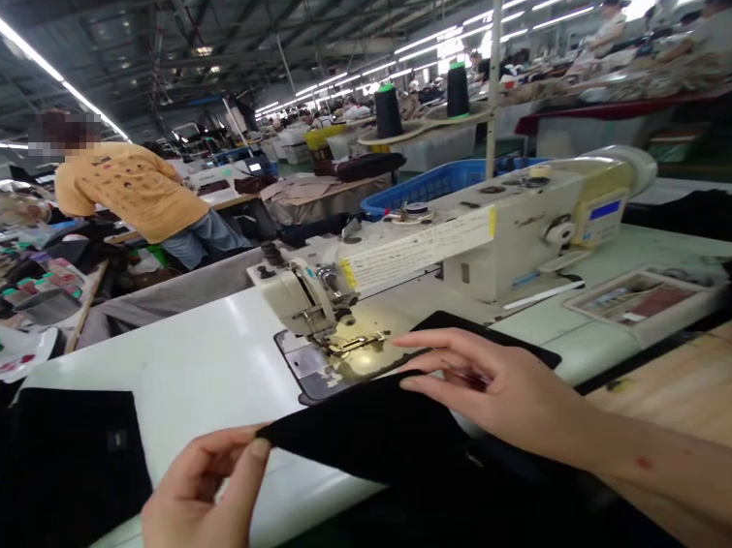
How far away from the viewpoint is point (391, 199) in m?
1.318

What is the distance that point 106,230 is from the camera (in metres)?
1.497

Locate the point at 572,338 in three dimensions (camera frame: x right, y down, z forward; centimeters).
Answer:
(26.1, 11.1, 44.2)

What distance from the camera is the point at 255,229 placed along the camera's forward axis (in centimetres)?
220.6

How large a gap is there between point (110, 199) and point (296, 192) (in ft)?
2.833

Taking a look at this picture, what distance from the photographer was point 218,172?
1761 mm

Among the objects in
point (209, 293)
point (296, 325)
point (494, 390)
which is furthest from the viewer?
point (209, 293)

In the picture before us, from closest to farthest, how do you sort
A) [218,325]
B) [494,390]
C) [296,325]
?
[494,390] → [296,325] → [218,325]

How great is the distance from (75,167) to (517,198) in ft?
5.373

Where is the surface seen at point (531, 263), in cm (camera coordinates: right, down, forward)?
(24.3, -2.1, 50.5)

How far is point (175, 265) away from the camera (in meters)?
1.747

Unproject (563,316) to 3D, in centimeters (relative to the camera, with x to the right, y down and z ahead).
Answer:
(27.6, 8.1, 48.7)

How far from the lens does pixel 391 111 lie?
0.574 m

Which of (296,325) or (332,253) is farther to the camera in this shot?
(296,325)

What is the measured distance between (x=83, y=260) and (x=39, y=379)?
3.394ft

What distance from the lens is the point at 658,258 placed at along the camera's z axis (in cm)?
58.5

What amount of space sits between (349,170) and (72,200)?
4.433 feet

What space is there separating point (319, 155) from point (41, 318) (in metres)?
5.736

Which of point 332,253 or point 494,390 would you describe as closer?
point 494,390

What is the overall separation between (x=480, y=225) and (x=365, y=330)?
0.872 ft

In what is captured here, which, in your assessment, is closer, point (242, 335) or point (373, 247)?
point (373, 247)

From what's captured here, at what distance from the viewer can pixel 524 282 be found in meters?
0.528

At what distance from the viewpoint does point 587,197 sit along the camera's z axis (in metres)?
0.467
